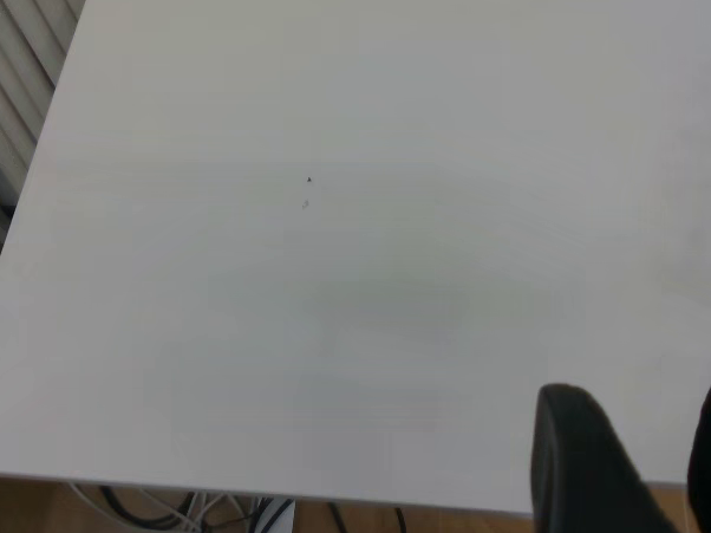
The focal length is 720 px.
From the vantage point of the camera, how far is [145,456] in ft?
1.480

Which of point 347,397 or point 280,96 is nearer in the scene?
point 347,397

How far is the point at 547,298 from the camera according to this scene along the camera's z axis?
494 millimetres

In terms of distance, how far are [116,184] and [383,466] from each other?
0.287 meters

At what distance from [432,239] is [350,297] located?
0.245 feet

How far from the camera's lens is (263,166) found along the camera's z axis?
55.2 centimetres

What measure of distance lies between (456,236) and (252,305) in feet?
0.502

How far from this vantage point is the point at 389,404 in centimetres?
46.2

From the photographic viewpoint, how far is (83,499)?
3.399 feet

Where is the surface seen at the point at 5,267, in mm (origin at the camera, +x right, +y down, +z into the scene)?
(-245, 1, 516)

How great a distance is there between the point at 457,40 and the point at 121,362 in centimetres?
36.9

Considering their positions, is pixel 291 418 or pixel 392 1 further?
pixel 392 1

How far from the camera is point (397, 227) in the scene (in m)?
0.523

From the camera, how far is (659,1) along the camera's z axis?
620 mm

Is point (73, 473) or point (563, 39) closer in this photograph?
point (73, 473)

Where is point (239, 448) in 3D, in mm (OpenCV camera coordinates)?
(-72, 113, 452)

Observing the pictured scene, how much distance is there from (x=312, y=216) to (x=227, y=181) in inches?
2.84

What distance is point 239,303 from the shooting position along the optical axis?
1.634ft

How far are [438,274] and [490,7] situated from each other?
0.263 meters

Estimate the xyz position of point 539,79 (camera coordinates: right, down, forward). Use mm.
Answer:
(148, -150, 584)

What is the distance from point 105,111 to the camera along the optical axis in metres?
0.580

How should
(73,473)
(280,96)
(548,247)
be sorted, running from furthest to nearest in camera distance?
(280,96) → (548,247) → (73,473)

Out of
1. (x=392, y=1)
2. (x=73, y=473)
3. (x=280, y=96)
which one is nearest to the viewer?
(x=73, y=473)
